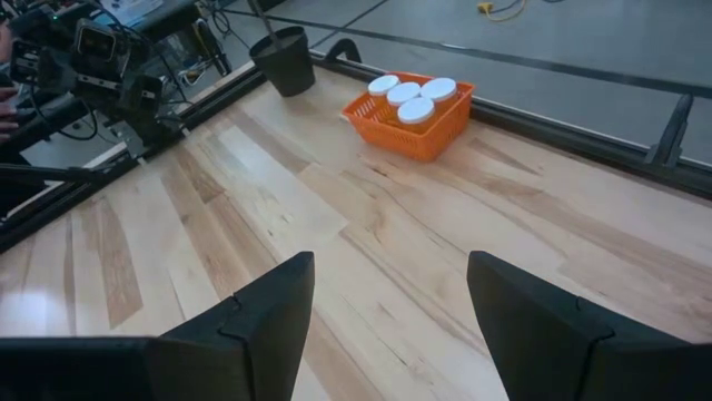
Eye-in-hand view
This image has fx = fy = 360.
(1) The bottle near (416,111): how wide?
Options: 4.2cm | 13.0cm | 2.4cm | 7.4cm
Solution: 4.2cm
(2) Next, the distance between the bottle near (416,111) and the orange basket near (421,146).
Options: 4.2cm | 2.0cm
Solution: 4.2cm
